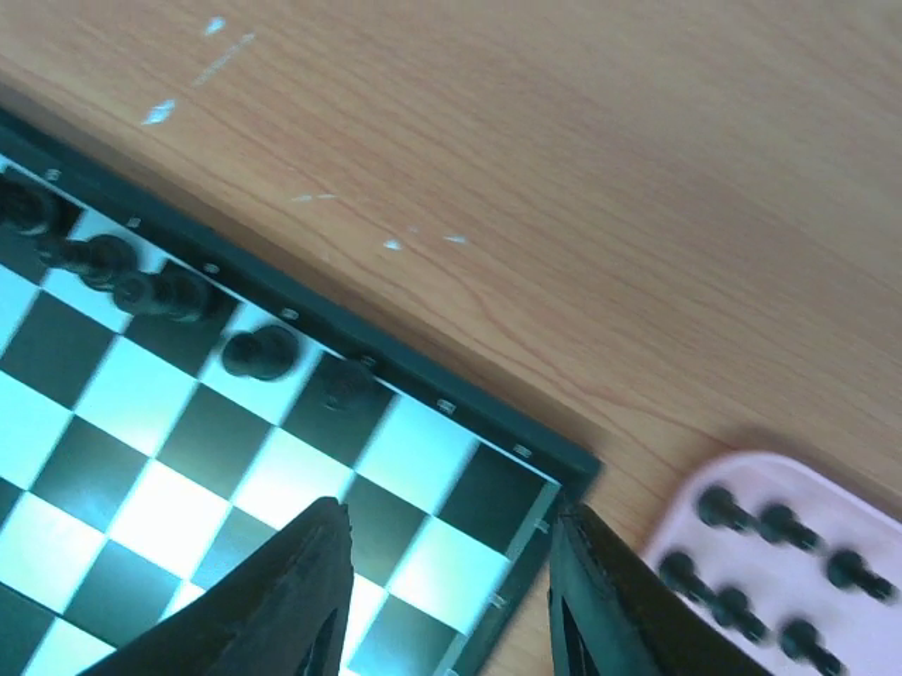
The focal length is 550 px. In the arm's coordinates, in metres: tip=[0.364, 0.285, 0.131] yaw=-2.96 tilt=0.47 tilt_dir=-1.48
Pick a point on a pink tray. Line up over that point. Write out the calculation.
Pink tray: pixel (784, 583)
Where the gripper would land: (446, 437)
Error right in the image ≈ 0.132 m
Error up in the image ≈ -0.060 m
Image right, in the arm's axes = (cos(yaw), sin(yaw)) = (cos(-2.96), sin(-2.96)) = (-0.984, -0.181)
Image up, in the arm's axes = (-sin(yaw), cos(yaw)) = (0.181, -0.984)
Move = error right · image right + error up · image up = 0.132 · (-0.984, -0.181) + (-0.060) · (0.181, -0.984) = (-0.141, 0.035) m
Target = tip + move = (0.364, 0.285) + (-0.141, 0.035) = (0.223, 0.320) m
Distance to move = √((-0.141)² + 0.035²) = 0.145 m
Lined up already (within 0.02 m)? 0.145 ≥ 0.02, so no
